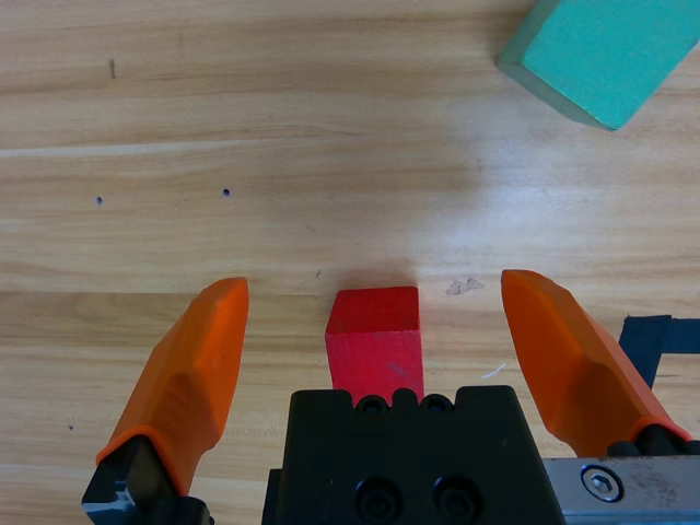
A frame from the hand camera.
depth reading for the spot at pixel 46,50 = 19 cm.
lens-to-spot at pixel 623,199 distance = 18 cm.
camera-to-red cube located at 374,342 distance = 18 cm.
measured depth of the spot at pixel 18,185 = 22 cm.
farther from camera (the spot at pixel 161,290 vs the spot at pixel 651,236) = The spot at pixel 161,290.
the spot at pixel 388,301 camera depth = 20 cm.
